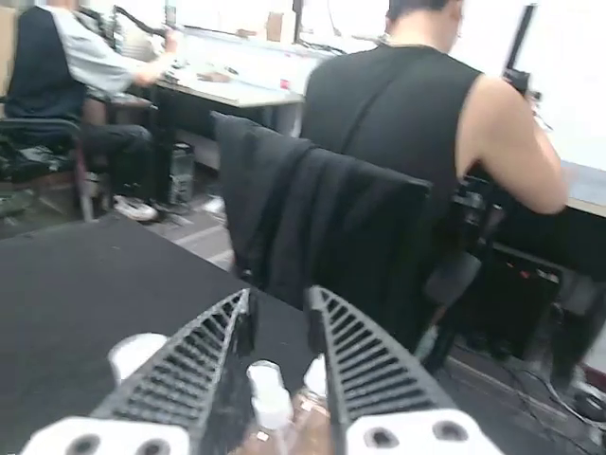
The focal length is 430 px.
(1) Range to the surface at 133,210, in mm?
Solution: 2014mm
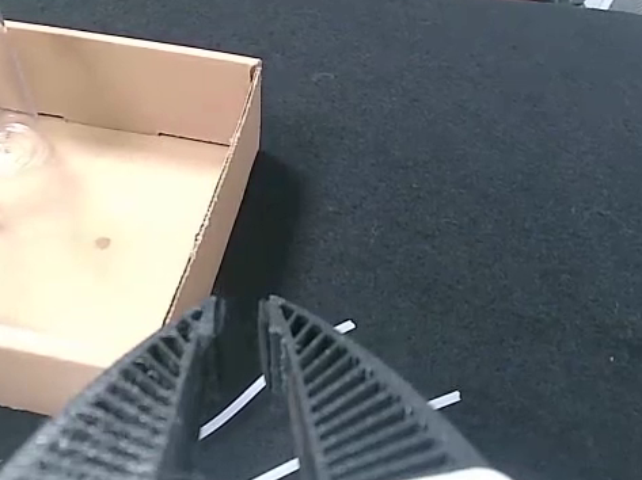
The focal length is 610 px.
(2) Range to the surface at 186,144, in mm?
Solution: 348mm
